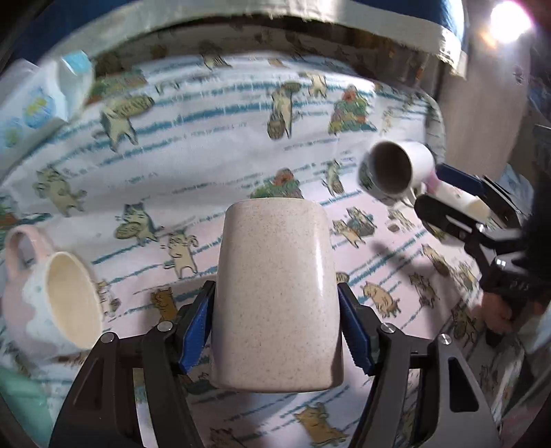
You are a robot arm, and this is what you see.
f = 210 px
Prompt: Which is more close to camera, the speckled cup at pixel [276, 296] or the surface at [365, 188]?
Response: speckled cup at pixel [276, 296]

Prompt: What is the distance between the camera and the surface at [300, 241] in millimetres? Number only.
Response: 106

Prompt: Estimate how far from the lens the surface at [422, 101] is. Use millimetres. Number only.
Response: 283

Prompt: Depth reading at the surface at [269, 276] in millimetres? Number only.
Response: 95

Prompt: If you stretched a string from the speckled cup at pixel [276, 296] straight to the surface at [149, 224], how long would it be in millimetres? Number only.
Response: 143

